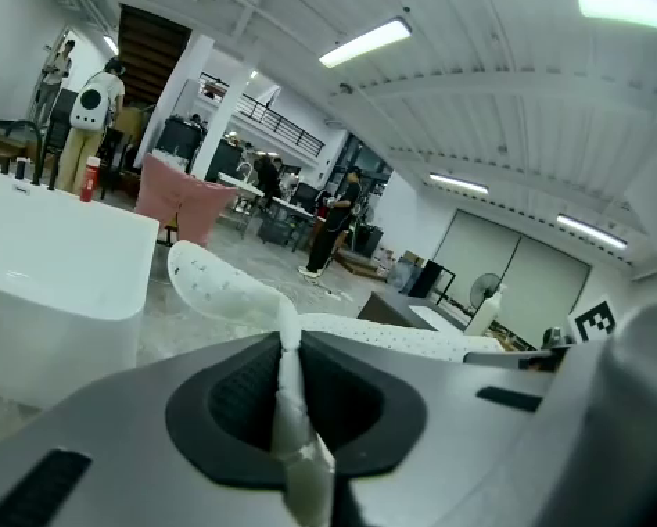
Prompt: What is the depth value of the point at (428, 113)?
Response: approximately 2.43 m

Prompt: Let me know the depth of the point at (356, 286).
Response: approximately 3.86 m

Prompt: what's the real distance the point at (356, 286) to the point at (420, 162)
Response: approximately 2.92 m

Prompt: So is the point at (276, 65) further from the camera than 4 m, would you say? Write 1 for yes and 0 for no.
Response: 0

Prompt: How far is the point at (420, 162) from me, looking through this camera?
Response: approximately 4.08 m

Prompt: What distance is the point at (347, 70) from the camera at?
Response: approximately 2.15 m

